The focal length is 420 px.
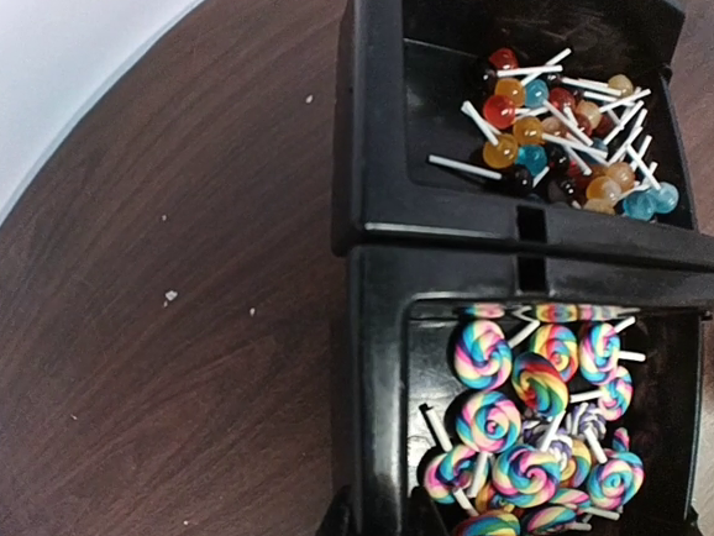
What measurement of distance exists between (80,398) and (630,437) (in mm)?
334

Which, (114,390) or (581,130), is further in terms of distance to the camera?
(114,390)

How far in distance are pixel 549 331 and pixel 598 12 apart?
136mm

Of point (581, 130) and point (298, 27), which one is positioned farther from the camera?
point (298, 27)

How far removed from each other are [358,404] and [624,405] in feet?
0.520

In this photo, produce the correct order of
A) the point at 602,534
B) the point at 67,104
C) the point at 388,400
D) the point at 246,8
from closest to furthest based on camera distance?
the point at 388,400 < the point at 602,534 < the point at 246,8 < the point at 67,104

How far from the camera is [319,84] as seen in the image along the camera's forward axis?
0.740 ft

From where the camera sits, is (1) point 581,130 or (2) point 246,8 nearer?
(1) point 581,130

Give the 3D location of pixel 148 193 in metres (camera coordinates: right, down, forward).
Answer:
(-0.133, -0.049, 0.241)

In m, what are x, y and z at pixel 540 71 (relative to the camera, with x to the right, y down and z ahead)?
(0.081, -0.090, 0.161)

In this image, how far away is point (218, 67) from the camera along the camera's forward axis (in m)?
0.243

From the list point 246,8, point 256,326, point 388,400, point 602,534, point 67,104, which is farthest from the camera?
point 67,104

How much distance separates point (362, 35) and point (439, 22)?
97 mm

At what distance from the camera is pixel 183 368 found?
0.729 feet

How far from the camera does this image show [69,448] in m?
0.236

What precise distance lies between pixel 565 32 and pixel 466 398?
160 mm

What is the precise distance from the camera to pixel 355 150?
72 mm

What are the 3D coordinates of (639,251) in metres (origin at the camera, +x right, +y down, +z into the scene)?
(0.065, -0.005, 0.081)

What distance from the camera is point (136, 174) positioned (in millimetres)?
246

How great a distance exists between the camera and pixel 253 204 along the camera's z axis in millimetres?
224

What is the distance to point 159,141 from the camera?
0.803 feet

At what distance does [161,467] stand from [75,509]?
4.41 inches

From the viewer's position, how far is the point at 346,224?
0.073m
